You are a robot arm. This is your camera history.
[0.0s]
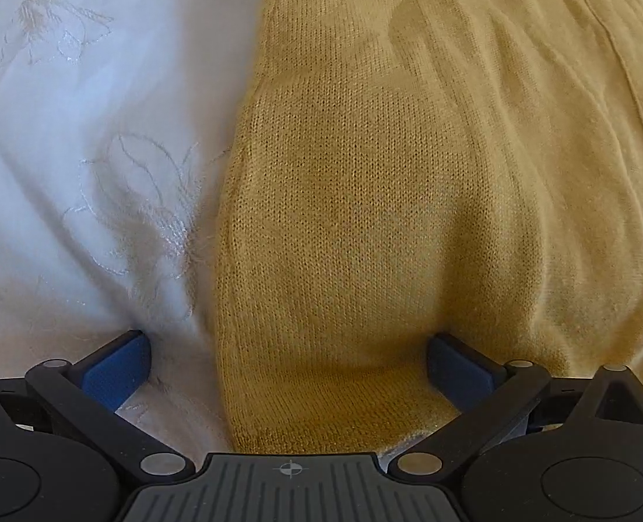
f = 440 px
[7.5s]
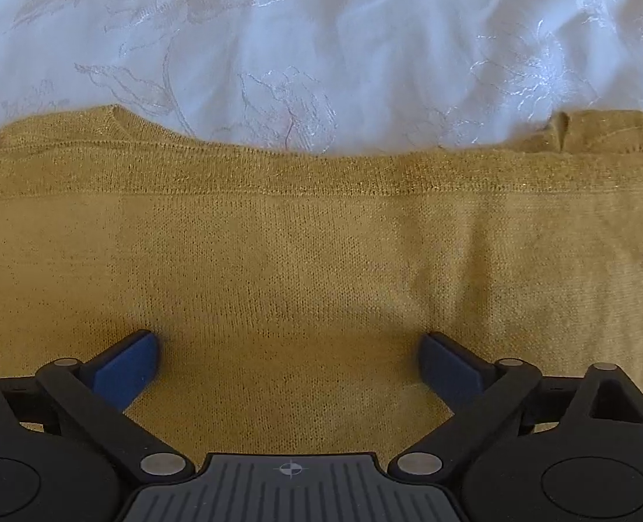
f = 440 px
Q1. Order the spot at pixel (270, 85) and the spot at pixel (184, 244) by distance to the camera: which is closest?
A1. spot at pixel (184, 244)

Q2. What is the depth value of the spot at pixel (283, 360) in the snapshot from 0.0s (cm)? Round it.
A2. 11

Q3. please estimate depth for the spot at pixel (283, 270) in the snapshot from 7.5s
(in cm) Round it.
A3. 14

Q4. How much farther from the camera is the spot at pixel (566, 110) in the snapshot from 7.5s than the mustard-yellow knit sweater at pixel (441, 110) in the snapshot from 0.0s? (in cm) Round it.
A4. 4

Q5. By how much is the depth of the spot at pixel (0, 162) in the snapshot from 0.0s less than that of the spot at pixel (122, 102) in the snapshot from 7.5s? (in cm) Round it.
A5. 5

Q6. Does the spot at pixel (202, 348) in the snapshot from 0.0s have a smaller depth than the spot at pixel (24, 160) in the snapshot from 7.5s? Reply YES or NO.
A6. YES.

